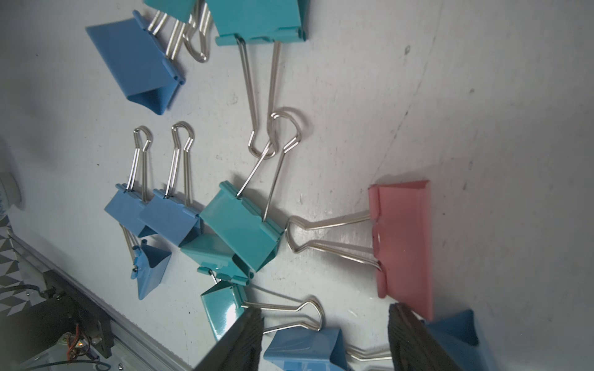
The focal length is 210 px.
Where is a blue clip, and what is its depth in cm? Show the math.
Location: (145, 74)
Opposite edges: (113, 77), (181, 37)
Apparent size = sqrt((181 - 113)^2 + (77 - 37)^2) = 79 px
Actual size: about 4.5 cm
Depth = focal length * actual size / apparent size = 210 * 4.5 / 79 = 12.0 cm
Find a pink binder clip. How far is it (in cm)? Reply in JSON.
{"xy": [399, 214], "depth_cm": 8.5}
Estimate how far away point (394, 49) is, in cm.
8.0
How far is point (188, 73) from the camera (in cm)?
12.6
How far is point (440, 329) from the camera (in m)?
0.09
